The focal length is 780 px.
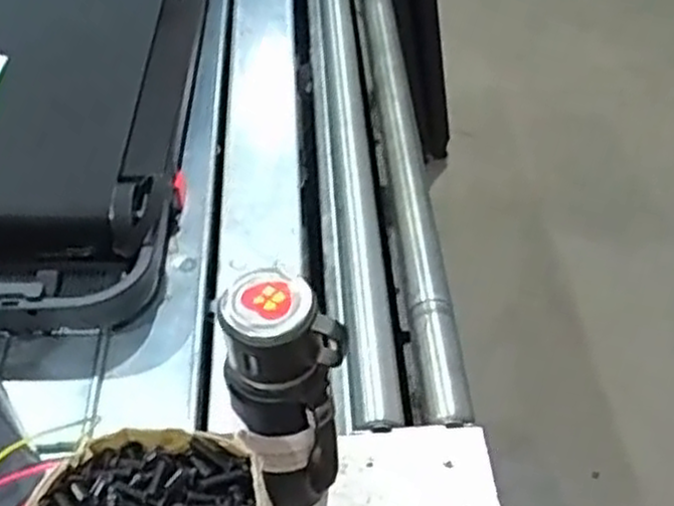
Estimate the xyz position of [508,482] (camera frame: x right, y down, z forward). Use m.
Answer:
(0.344, 0.459, 1.497)

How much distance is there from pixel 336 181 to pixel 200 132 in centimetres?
18.5

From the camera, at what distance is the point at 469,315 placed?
6.837ft

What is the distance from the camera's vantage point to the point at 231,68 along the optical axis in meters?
1.18

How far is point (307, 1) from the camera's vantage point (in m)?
1.33

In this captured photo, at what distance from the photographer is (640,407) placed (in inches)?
84.53

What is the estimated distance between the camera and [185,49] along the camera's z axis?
111.5cm

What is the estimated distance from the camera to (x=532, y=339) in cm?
211.4

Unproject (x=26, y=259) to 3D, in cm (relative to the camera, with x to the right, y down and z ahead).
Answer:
(-32.7, 1.1, 86.2)

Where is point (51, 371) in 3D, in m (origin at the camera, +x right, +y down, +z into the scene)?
(-0.282, 0.122, 0.797)

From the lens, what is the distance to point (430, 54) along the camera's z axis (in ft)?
6.54

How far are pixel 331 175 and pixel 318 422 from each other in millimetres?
539

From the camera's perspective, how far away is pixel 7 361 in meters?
0.79

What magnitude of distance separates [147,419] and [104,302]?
20.7 cm

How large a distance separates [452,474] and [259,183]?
462 millimetres

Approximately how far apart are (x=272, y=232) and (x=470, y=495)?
1.366 feet

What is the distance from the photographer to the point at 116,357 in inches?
32.08

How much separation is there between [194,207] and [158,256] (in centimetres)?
13.0
